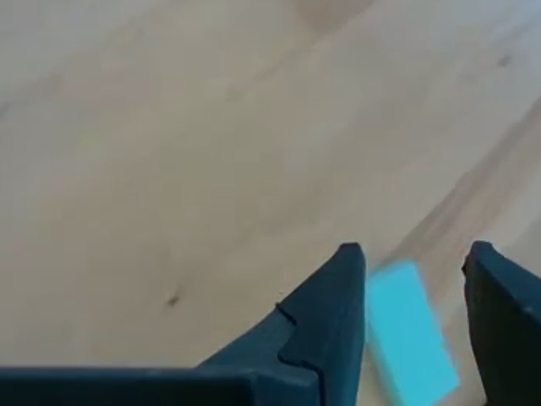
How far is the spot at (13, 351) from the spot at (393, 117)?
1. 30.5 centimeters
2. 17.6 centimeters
2.
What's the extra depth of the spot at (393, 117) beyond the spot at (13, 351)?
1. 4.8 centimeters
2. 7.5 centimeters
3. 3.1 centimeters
1.
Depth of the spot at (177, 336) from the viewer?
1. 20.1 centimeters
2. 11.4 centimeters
1.
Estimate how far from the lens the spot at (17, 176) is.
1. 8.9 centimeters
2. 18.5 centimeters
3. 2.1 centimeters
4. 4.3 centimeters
2.
